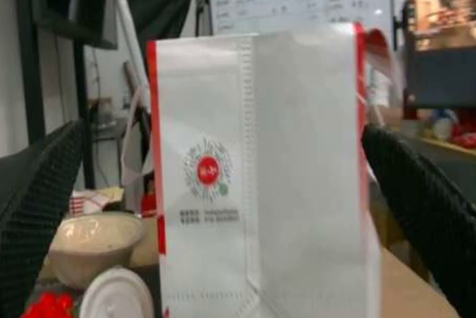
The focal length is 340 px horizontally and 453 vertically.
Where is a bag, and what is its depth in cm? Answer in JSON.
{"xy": [268, 244], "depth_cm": 30.9}
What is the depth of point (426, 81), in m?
1.187
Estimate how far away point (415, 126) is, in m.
1.311
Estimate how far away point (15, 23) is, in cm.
98.5
